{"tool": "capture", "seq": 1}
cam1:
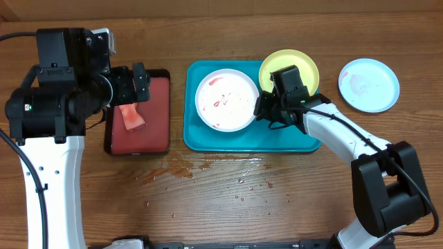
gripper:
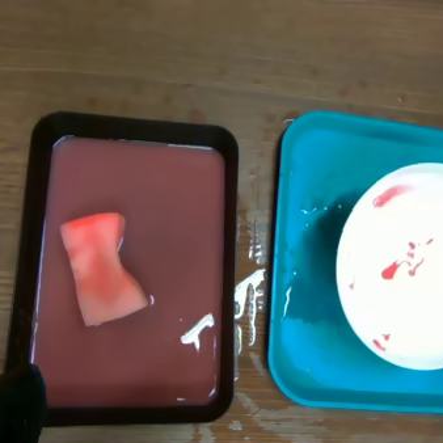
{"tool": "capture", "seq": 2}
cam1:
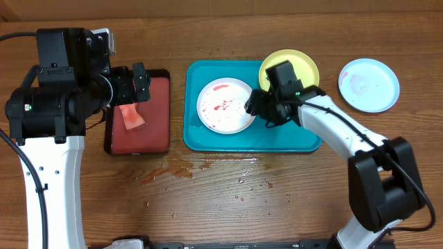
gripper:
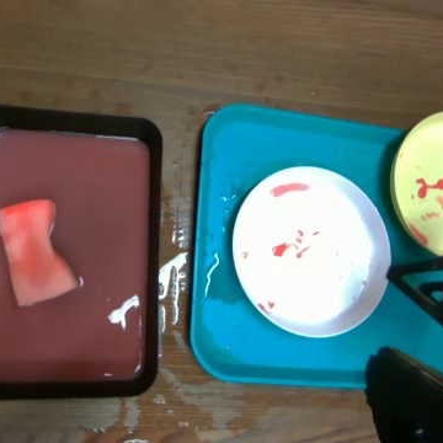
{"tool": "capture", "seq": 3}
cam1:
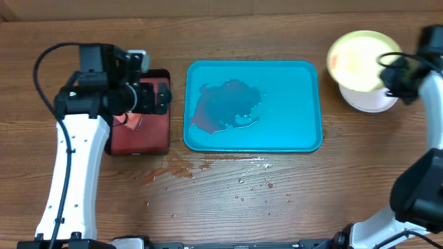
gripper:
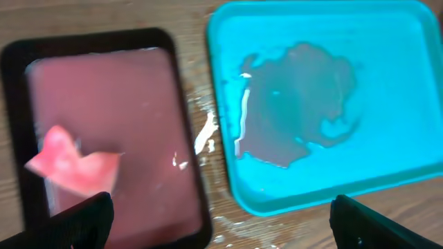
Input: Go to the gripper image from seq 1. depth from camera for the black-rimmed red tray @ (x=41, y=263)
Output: 39.0 centimetres.
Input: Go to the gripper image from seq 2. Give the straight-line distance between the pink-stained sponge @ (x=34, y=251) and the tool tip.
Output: 30.7 centimetres.
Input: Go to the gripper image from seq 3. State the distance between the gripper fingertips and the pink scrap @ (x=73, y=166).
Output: 21.6 centimetres.
